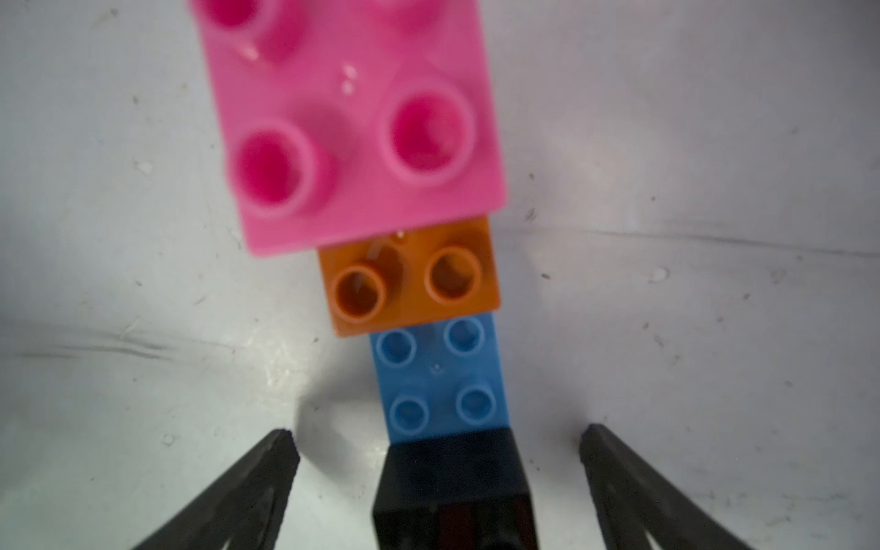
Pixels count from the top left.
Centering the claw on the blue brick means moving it 0 mm to the right and 34 mm up.
